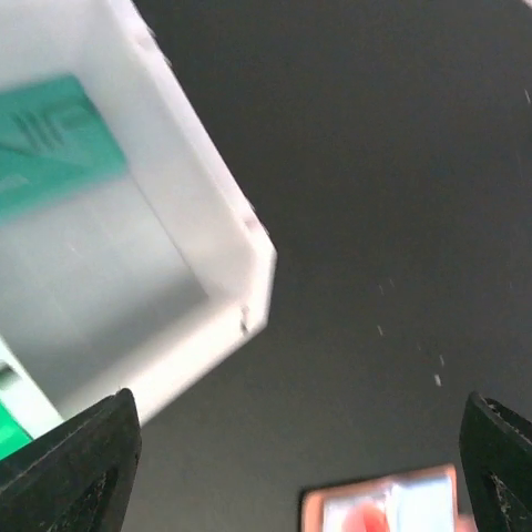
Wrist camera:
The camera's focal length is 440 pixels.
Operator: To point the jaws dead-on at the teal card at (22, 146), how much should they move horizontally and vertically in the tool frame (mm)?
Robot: Go 136 millimetres to the left and 35 millimetres up.
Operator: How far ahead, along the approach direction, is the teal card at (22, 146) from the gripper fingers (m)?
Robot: That'd be 0.140 metres.
